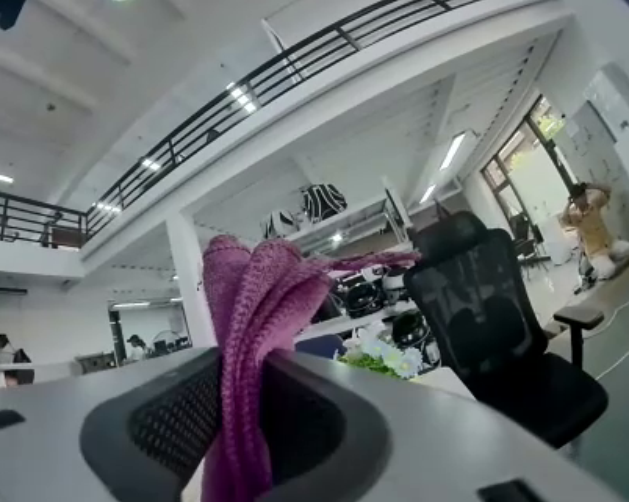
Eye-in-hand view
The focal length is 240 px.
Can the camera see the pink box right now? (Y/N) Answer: N
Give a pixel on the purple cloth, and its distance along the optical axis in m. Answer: 257,304, 0.10 m
